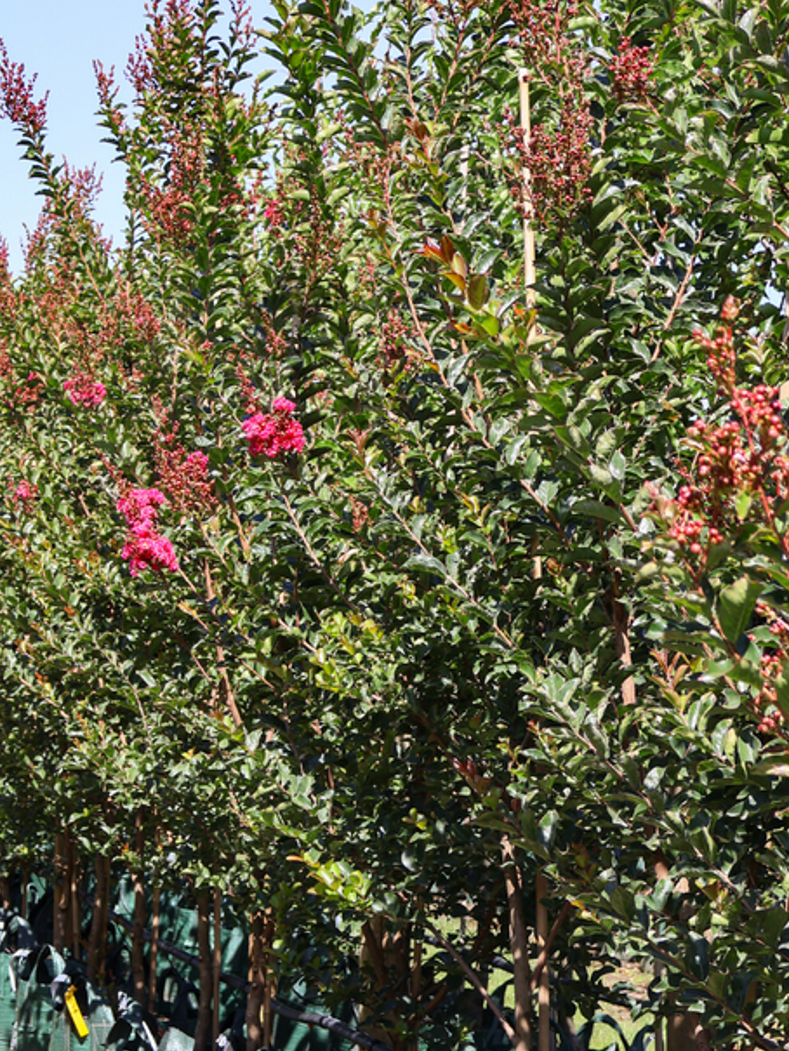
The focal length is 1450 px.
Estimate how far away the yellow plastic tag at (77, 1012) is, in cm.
692.2
